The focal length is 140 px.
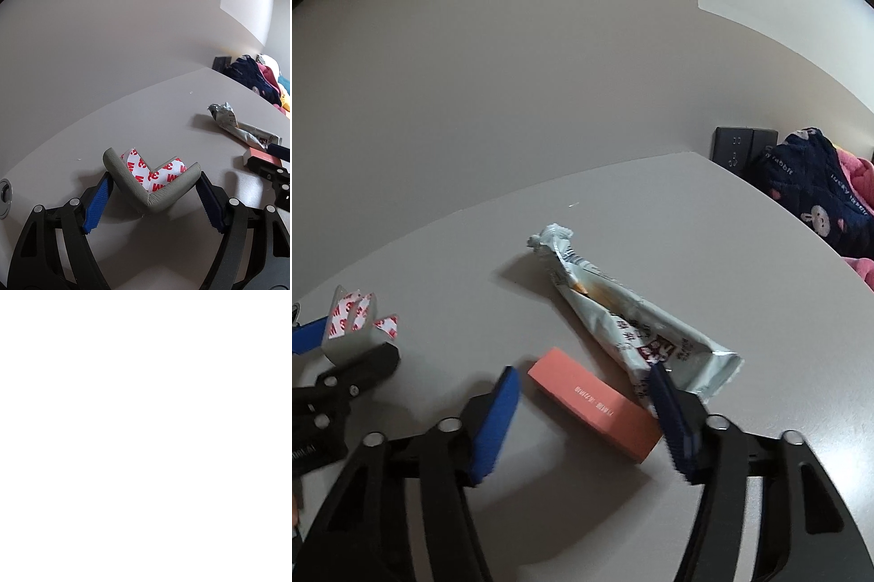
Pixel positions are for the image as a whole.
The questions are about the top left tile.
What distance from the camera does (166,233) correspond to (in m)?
0.106

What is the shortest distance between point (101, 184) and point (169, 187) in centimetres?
4.9

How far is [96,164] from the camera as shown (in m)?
0.151

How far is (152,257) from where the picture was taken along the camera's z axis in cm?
9.1

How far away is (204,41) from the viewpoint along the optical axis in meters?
0.265

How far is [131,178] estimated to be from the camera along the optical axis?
0.096m

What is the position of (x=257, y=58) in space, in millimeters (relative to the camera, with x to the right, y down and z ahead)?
(1286, -1017, 936)

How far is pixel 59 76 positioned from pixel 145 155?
0.486 feet

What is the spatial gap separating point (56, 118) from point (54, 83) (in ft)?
0.170

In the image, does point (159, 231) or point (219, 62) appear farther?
point (219, 62)

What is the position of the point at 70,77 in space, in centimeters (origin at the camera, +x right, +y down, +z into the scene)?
(-9.8, -8.5, 14.5)

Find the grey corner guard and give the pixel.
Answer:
(152,191)

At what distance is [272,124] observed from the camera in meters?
0.201

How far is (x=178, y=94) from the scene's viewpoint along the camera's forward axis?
9.50 inches

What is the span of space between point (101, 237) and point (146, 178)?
7.3 cm

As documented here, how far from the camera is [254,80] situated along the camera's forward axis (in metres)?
0.357

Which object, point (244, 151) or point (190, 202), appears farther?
point (244, 151)

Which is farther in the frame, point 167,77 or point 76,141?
point 167,77
